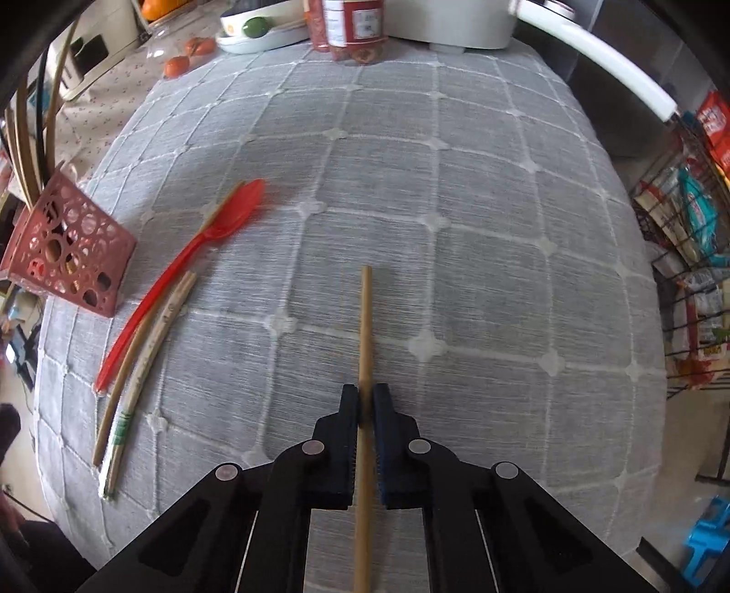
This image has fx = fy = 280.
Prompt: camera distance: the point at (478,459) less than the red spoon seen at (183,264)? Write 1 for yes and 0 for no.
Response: 1

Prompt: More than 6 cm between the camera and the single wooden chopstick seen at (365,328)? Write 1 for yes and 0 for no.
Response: 1

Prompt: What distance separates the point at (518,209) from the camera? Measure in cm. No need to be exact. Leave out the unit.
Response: 15

